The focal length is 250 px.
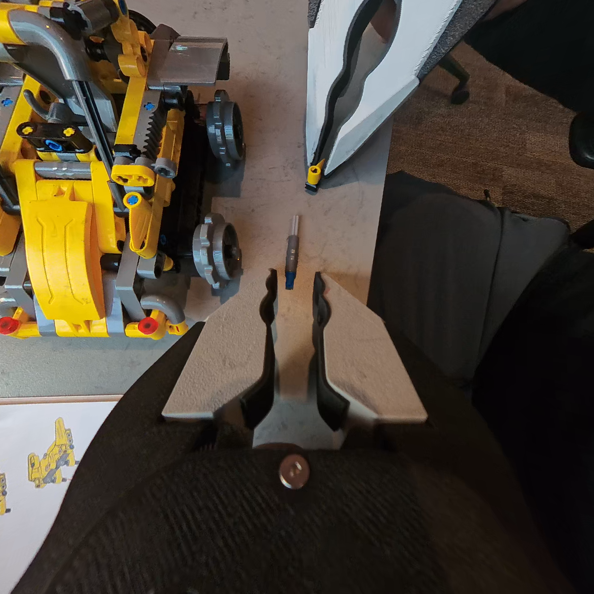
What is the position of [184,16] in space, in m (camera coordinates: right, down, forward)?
(-0.092, -0.230, 0.204)

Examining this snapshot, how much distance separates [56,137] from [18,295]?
72 millimetres

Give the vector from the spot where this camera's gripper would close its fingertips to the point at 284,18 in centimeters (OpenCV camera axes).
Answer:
(-1.0, -21.6, 5.4)

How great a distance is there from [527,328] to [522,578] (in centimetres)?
23.7

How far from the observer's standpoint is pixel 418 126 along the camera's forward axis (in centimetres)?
101.5

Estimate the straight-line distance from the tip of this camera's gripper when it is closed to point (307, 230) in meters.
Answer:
0.03

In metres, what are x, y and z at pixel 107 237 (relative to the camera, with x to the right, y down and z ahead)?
(-0.084, -0.027, 0.111)

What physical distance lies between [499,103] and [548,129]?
0.739ft

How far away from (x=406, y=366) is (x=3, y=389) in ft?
0.67

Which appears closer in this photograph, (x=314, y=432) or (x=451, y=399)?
(x=451, y=399)

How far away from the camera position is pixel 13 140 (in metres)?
0.11

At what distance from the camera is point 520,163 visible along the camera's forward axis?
0.99 meters

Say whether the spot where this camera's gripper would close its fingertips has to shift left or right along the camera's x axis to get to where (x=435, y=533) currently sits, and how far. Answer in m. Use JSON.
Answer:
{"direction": "right", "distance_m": 0.024}

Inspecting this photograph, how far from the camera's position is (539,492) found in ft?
0.53

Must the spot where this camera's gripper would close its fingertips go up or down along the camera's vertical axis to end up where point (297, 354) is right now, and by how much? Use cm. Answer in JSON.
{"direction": "down", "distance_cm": 4.8}

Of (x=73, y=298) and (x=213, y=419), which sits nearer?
(x=213, y=419)

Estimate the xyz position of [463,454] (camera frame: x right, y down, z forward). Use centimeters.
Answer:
(3.7, 3.5, 5.6)

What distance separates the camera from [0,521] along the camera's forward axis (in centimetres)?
12.0

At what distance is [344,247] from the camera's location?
16.1cm

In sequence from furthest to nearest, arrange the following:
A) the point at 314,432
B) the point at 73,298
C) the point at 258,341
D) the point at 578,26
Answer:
1. the point at 578,26
2. the point at 314,432
3. the point at 73,298
4. the point at 258,341

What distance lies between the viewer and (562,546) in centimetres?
14.7

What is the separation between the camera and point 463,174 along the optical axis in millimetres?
968

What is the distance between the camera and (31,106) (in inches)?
4.06

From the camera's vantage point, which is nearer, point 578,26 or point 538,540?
point 538,540

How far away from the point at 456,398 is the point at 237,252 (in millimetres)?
116

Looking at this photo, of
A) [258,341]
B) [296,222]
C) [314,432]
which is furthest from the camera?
[296,222]

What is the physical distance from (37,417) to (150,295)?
94 millimetres
